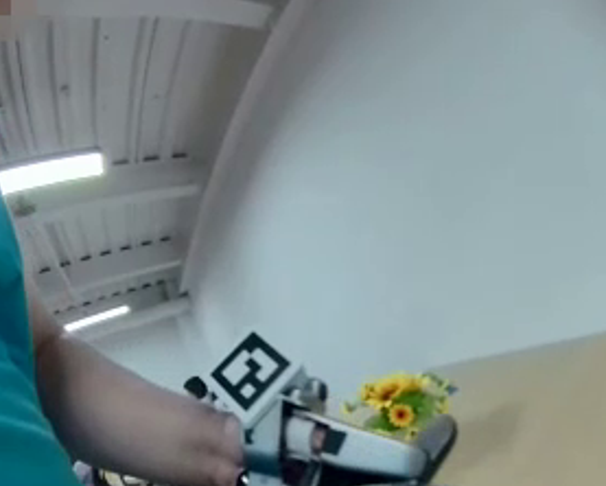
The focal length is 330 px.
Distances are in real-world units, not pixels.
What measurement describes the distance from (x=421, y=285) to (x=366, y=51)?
3.210ft

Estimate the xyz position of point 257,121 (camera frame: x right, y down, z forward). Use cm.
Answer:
(-30.6, -76.9, 222.3)

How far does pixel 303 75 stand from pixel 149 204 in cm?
236.9

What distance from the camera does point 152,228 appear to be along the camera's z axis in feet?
12.95

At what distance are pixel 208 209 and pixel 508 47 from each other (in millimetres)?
2830

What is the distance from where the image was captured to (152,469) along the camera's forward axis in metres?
0.26

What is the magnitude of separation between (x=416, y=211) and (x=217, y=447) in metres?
1.10

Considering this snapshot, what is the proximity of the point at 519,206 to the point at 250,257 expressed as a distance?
2.10 m

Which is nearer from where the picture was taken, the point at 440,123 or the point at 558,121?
the point at 558,121

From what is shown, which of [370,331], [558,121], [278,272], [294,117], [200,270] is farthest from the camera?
[200,270]

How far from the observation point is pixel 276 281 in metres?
2.32

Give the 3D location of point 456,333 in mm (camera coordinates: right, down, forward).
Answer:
(554, 320, 1092)

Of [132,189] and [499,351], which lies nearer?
[499,351]

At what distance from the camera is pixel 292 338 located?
7.491 ft

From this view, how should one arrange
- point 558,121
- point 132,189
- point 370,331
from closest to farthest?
point 558,121, point 370,331, point 132,189

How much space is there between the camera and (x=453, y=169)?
40.90 inches

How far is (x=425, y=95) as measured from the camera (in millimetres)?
1105

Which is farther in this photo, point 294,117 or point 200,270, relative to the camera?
point 200,270

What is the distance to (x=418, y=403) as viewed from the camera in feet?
1.60

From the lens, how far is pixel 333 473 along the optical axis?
22.2cm

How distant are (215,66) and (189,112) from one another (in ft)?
1.45

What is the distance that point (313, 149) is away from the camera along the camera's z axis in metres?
1.72

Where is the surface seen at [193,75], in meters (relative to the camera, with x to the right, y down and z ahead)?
(-0.764, -1.128, 2.311)
